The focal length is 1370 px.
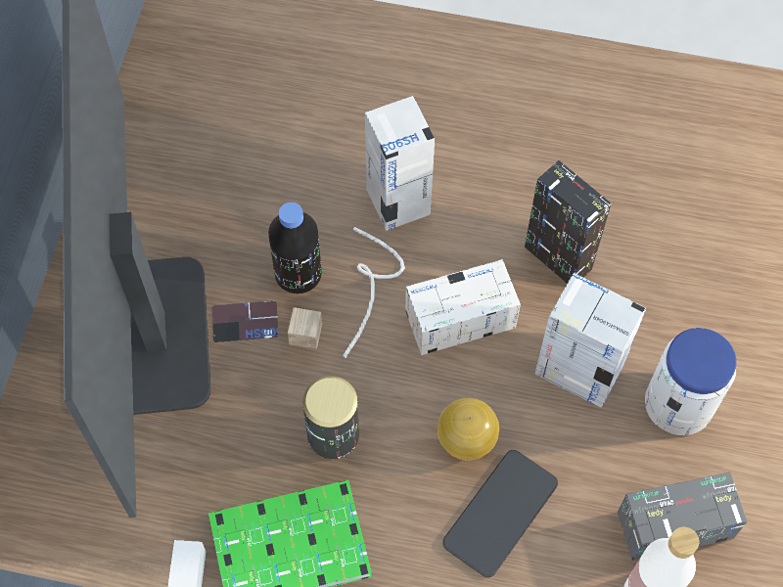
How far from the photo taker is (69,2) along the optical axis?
4.761 feet

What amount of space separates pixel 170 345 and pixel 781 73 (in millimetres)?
967

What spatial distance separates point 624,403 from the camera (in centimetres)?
178.0

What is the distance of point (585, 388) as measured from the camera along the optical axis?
5.753 ft

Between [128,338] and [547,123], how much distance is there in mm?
695

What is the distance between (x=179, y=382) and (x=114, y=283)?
0.805ft

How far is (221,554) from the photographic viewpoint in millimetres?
1669

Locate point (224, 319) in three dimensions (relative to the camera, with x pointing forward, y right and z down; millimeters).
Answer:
(1830, -222, 35)

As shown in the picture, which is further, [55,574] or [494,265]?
[494,265]

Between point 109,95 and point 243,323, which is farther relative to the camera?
point 243,323

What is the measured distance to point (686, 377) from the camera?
1635 mm

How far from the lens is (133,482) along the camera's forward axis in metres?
1.57

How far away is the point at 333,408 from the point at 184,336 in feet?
0.90

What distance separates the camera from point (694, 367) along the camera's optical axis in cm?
164.1

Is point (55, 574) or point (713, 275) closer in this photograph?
point (55, 574)

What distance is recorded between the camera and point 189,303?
183.0cm

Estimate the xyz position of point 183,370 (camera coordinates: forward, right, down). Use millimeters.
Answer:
(1788, -271, 100)
